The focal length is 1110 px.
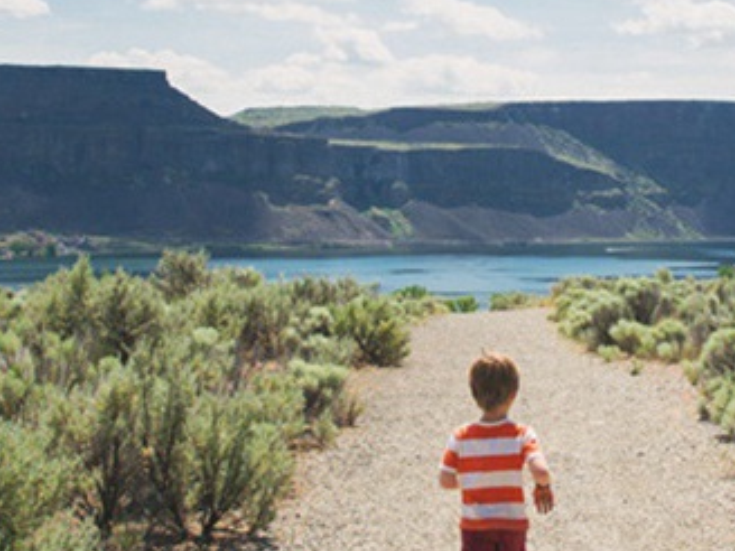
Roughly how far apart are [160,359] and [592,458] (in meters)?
4.42

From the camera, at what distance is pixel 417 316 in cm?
2904

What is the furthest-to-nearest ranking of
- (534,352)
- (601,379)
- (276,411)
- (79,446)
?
(534,352) > (601,379) > (276,411) > (79,446)

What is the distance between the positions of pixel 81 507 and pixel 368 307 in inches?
445

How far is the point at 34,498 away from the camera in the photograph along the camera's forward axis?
657 centimetres

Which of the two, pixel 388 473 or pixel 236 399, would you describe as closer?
pixel 236 399

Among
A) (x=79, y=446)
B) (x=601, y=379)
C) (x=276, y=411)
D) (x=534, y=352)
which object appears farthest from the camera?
(x=534, y=352)

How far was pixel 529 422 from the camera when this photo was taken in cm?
1374

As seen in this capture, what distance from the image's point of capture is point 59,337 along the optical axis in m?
13.6

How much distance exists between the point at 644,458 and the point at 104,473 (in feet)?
17.8

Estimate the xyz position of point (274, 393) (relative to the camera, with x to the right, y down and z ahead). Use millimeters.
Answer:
(-806, 1038, 10386)

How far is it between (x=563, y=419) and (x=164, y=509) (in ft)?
20.9

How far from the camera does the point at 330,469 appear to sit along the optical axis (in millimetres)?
11089

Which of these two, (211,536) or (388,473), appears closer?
(211,536)

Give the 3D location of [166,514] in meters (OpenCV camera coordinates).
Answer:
(-1.44, 1.72, 8.66)

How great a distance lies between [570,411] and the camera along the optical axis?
14339 mm

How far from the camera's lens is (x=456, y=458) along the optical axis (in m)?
5.76

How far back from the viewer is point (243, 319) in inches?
701

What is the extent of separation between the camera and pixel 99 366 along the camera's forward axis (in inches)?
451

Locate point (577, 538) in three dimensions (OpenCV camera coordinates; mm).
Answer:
(1563, 1927, 8351)

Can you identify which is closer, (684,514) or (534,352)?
(684,514)

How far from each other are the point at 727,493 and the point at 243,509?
3980 millimetres

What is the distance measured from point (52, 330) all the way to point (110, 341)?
30.0 inches
